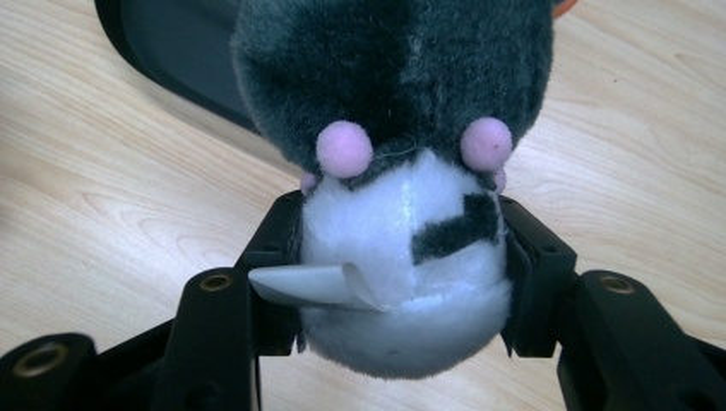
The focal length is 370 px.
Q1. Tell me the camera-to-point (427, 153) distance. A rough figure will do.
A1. Close to 73 millimetres.

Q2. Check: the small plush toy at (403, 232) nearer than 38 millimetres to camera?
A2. no

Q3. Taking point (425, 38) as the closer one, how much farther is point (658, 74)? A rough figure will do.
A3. Depth difference is 216 millimetres.

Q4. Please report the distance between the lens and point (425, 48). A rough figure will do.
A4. Estimated at 68 millimetres.

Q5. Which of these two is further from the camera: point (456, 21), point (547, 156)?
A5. That's point (547, 156).

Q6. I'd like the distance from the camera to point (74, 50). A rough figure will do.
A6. It's 272 millimetres away.

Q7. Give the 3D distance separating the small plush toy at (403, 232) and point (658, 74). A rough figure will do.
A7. roughly 322 millimetres

